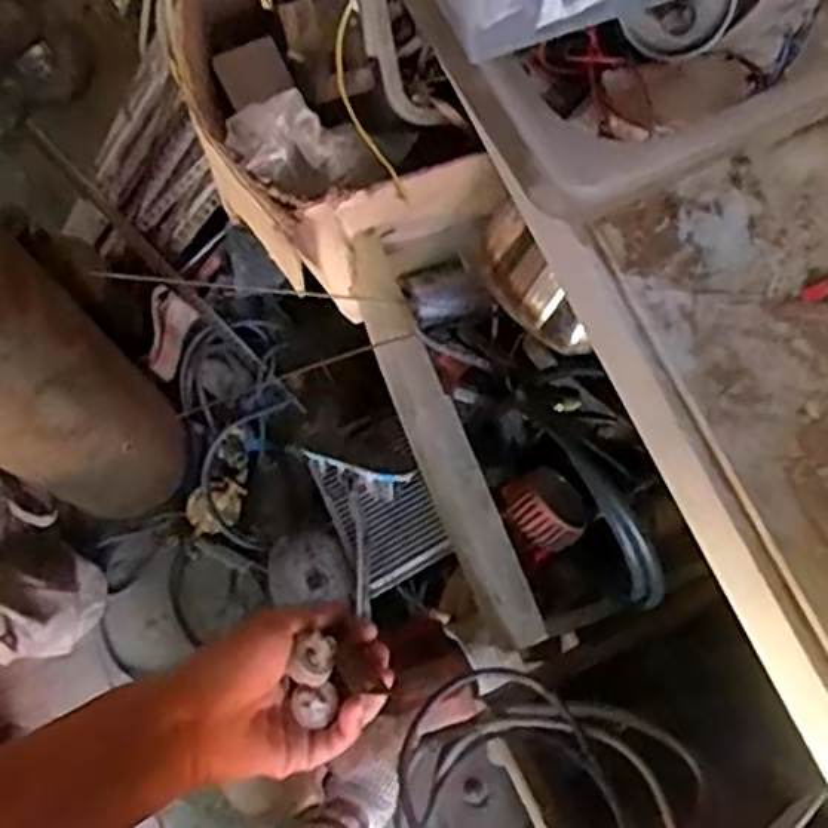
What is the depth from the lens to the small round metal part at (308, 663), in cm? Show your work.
Edges: (314, 630), (314, 688)
Real size across the view ≈ 3.1 cm
Size in pixels = 688 - 630 = 58 px
Focal length ≈ 880 px
Distance from the camera = focal length · real size / size in pixels = 880 · 3.1 / 58 = 47.0 cm
